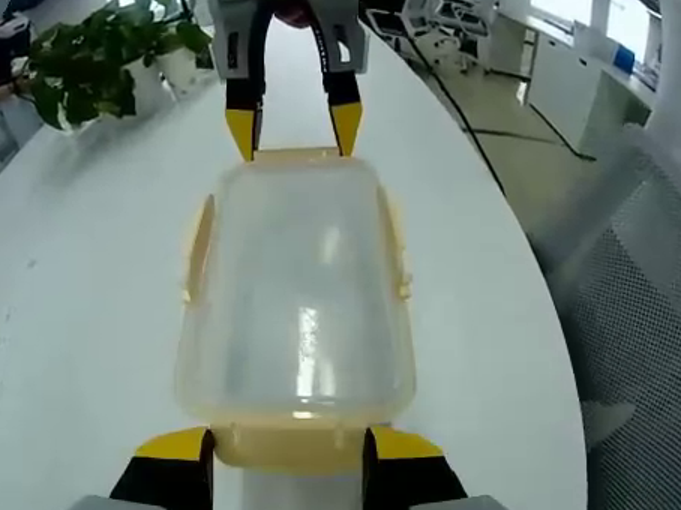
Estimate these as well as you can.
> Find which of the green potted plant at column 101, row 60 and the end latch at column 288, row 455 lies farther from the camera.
the green potted plant
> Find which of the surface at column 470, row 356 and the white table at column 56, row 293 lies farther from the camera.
the white table at column 56, row 293
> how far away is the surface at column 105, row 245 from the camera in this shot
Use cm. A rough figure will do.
30 centimetres
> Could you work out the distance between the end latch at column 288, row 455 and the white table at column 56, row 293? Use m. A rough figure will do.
0.35 metres
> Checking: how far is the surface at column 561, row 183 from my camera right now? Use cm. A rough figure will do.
160 centimetres
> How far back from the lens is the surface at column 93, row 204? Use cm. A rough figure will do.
35 centimetres
